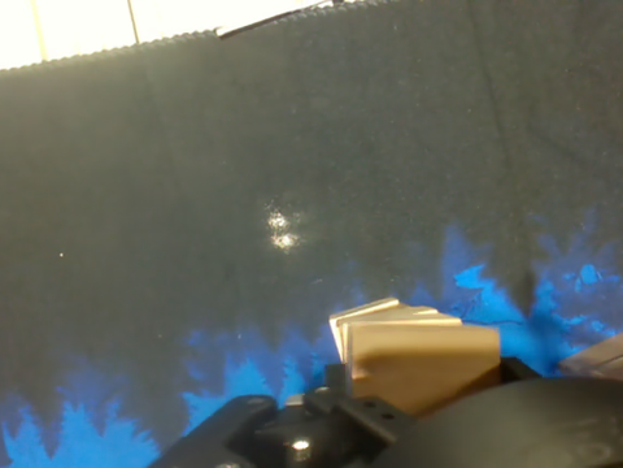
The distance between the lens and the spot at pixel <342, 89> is 45.1 cm.
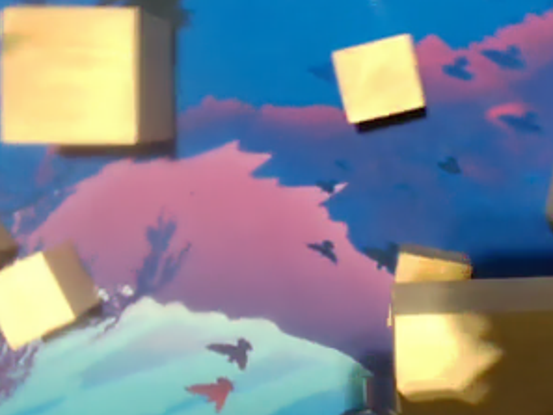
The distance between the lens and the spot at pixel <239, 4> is 35.4 cm.
